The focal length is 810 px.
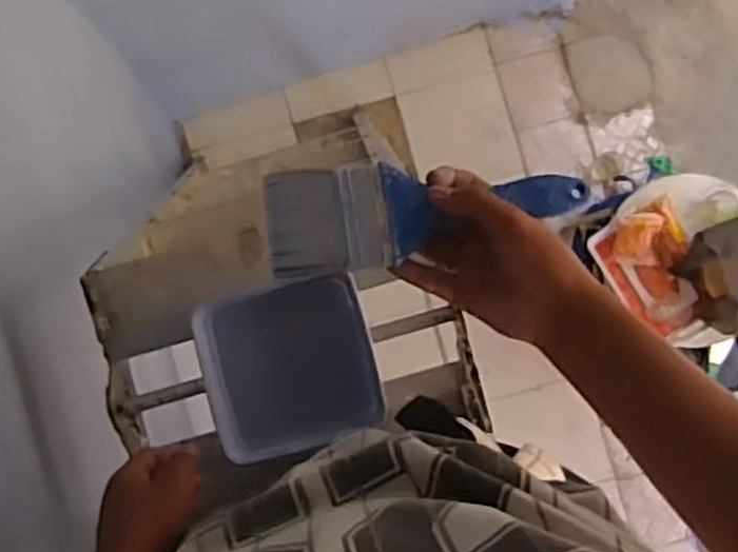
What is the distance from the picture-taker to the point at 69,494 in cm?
83.1

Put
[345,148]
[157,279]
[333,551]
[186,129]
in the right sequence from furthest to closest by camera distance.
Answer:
[186,129], [345,148], [157,279], [333,551]

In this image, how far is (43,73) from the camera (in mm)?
1135

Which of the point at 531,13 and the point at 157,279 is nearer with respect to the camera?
the point at 157,279

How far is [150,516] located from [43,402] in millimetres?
337

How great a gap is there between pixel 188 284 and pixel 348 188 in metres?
0.300

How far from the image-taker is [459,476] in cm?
41.4

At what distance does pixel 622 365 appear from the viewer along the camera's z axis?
50.3 centimetres

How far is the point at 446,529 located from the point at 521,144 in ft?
6.105

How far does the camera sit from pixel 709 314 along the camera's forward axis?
164.7cm

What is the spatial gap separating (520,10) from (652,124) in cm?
47.0

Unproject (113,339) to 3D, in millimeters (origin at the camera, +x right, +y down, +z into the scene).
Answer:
(-241, 60, 768)

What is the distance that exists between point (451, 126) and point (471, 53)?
0.623 feet

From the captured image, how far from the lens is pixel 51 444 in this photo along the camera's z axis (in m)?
0.836

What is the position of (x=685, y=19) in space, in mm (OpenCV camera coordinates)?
(834, -676, 2143)

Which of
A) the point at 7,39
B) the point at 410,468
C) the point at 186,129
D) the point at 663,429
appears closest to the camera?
the point at 410,468

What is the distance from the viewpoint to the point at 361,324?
74.0cm

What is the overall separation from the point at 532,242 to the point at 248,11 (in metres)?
1.338

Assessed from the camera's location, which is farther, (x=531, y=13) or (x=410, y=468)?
(x=531, y=13)

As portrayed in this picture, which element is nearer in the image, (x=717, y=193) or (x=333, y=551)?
(x=333, y=551)

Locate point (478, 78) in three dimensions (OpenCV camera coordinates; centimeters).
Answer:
(27.9, -50.5, 207.7)

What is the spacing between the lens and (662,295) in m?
1.739

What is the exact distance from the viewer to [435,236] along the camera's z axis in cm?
54.8
